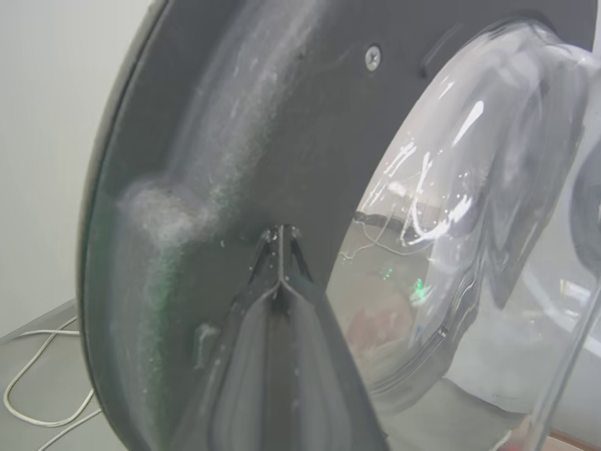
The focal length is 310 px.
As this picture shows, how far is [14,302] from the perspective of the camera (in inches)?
27.11

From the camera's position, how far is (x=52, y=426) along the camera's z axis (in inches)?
22.37

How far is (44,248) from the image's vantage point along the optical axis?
26.79 inches

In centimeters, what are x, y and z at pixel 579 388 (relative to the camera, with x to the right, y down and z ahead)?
(44.1, 25.8, 48.5)

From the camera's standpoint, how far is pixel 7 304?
2.232 feet

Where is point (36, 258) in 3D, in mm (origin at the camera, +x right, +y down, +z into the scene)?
(-621, 78, 680)

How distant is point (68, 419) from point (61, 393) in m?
0.08

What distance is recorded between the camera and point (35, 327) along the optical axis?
751 mm

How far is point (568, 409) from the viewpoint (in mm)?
509

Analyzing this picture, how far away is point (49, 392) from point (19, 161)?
1.629 ft

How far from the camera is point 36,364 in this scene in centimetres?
68.3

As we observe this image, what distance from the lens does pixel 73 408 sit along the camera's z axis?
60.0cm

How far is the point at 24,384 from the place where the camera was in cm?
64.0

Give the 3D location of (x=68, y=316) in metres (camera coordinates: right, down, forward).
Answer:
(-0.624, 0.244, 0.788)
